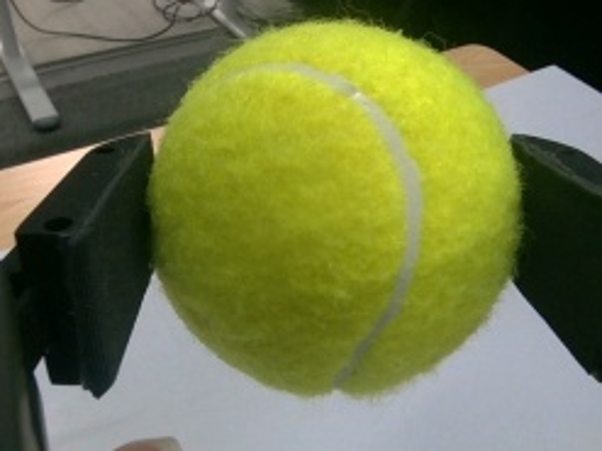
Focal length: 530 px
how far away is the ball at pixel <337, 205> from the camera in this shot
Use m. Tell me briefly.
From where the picture was taken, the ball at pixel <337, 205> is about 0.081 m away.
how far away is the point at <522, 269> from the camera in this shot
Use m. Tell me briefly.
From where the picture was taken, the point at <522, 269> is about 0.103 m away.
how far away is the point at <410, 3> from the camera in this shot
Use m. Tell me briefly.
From where the picture was taken, the point at <410, 3> is about 1.557 m away.
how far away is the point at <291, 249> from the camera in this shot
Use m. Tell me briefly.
From where the picture was taken, the point at <291, 249> is about 0.083 m away.
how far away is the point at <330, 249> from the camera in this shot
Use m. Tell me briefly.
From where the picture was taken, the point at <330, 249> is about 0.082 m away.
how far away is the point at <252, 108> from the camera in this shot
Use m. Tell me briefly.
From where the picture was taken, the point at <252, 108> is about 0.085 m away.
